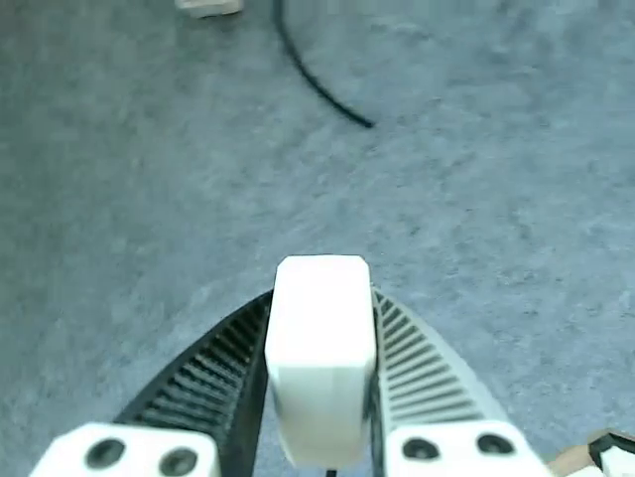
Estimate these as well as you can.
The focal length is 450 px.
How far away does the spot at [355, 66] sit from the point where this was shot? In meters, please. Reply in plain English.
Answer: The range from the camera to the spot at [355, 66] is 0.23 m.
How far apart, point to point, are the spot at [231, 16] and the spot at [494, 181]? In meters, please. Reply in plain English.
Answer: The vector from the spot at [231, 16] to the spot at [494, 181] has a length of 0.16 m.
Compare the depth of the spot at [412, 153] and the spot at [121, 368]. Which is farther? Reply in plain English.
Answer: Checking the spot at [412, 153] against the spot at [121, 368], the farther from the camera turns out to be the spot at [121, 368].
